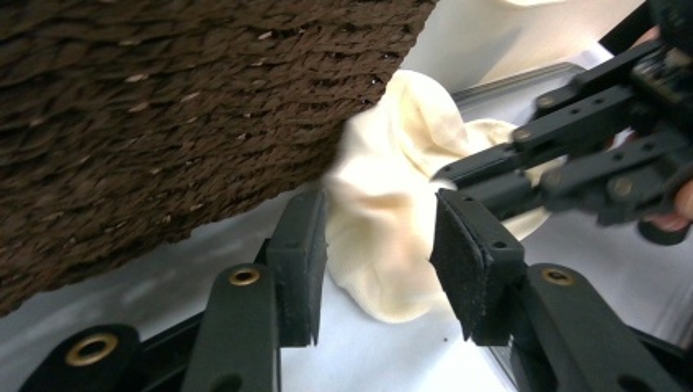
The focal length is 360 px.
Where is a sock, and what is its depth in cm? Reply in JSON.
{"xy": [384, 236], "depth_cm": 13.0}
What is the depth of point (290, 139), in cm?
13.3
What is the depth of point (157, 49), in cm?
6.3
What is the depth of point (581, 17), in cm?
25.8
